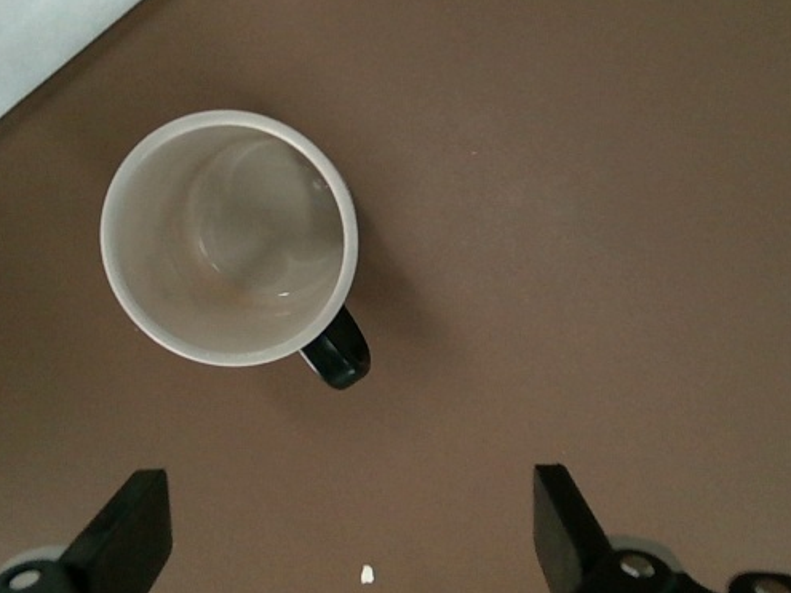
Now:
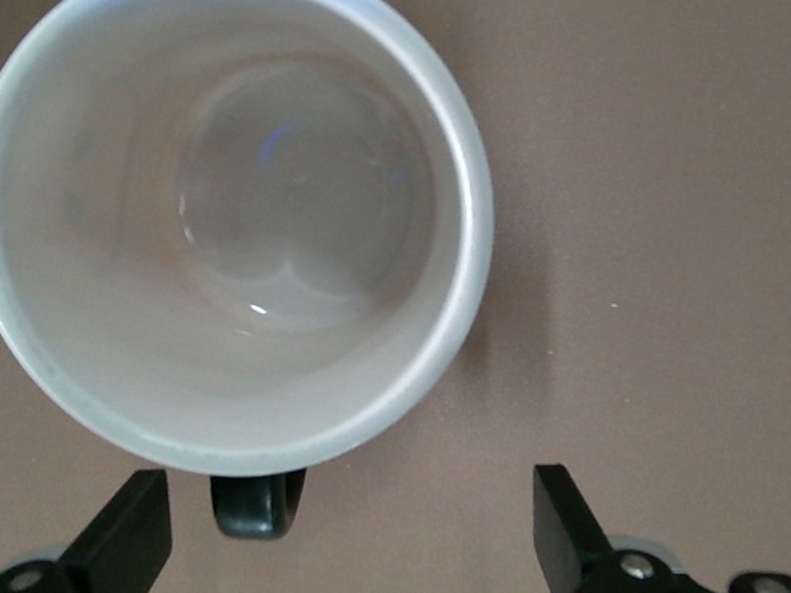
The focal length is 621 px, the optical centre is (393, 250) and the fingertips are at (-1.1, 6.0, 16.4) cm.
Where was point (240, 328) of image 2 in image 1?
[279, 311]
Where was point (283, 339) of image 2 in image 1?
[307, 301]
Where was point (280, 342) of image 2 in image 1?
[306, 304]
